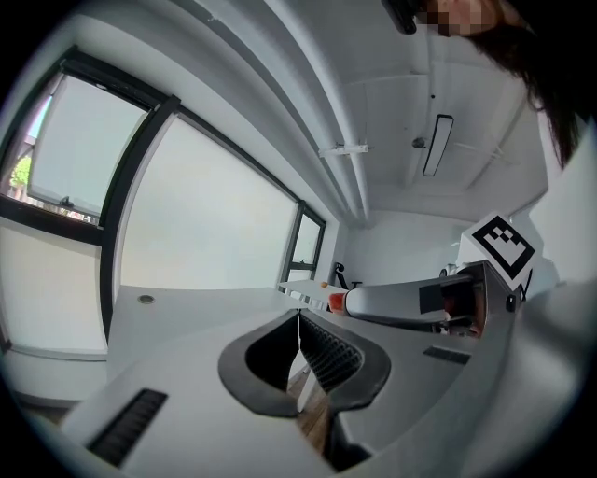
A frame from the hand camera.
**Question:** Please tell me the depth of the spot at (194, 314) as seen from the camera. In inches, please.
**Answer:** Close to 13.8 in.

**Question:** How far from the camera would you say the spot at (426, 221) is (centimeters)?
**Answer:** I'd estimate 227.7 cm.

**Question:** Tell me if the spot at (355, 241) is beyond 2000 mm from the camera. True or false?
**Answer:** True.

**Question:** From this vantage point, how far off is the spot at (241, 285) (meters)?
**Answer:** Maybe 1.134 m.

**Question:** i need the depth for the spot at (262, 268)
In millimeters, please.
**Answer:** Approximately 1319 mm.

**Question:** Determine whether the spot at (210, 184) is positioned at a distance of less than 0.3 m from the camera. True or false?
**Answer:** False.

